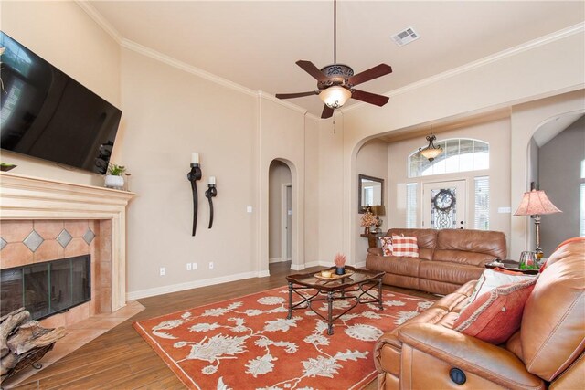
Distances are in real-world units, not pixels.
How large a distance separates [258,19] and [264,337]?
3.51m

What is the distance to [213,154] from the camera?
15.3 ft

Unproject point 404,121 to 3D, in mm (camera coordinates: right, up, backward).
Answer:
(2004, 1308, -4926)

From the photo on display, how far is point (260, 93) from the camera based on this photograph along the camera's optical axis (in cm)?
529

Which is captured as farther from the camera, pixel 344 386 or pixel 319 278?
pixel 319 278

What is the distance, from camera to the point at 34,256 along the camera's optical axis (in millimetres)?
2545

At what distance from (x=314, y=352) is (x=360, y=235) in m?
4.28

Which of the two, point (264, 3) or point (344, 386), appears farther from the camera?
point (264, 3)

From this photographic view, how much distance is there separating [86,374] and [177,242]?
7.38 feet

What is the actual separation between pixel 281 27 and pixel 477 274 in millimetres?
4114

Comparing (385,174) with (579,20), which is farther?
(385,174)

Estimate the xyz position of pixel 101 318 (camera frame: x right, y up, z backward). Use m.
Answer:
(-2.13, -1.38, -3.08)

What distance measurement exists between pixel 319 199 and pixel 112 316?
450cm

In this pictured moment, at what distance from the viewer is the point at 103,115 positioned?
3164 mm

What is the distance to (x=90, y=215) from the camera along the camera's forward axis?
3014mm

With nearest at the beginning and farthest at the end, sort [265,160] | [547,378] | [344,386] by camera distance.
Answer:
[547,378], [344,386], [265,160]

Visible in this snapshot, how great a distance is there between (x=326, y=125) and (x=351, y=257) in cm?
306

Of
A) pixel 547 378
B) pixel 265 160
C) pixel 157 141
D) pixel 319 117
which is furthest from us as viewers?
pixel 319 117

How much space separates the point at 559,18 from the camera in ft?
10.5

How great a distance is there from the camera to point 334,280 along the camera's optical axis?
304cm

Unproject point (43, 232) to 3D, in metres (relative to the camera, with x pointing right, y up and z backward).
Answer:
(-2.39, -0.36, -2.64)

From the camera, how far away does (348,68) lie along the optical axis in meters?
2.75

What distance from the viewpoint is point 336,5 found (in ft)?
9.96
